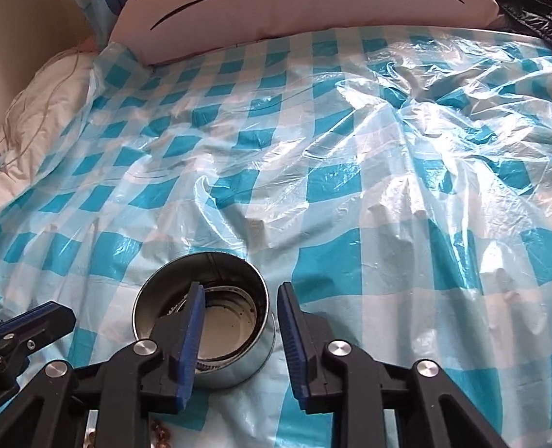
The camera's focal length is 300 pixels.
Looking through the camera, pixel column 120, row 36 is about 61 cm away.
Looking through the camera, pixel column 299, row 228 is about 27 cm away.
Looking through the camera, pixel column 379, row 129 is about 34 cm away.
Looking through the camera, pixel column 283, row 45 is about 62 cm away.
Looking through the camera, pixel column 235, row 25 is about 63 cm away.
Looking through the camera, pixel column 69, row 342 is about 23 cm away.
